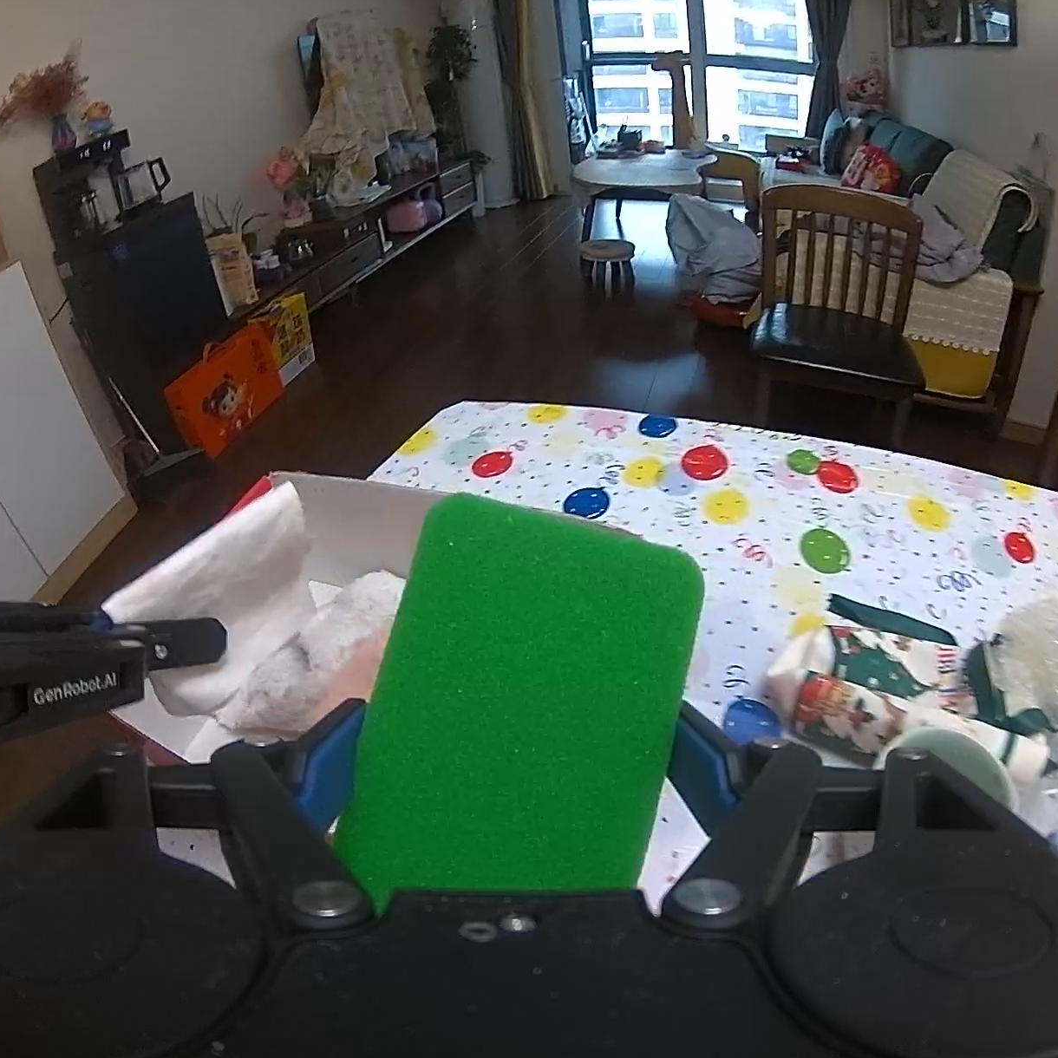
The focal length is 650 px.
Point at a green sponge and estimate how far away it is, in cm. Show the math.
Pixel: (516, 738)
Opposite edges: (376, 687), (668, 756)
Apparent size = sqrt((668 - 376)**2 + (756 - 687)**2) = 300 px
Real size ~ 6.3 cm
Distance from the camera = focal length * real size / apparent size = 650 * 6.3 / 300 = 13.7 cm
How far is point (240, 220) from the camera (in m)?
2.388
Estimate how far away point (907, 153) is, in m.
2.056
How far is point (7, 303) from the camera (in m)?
1.255
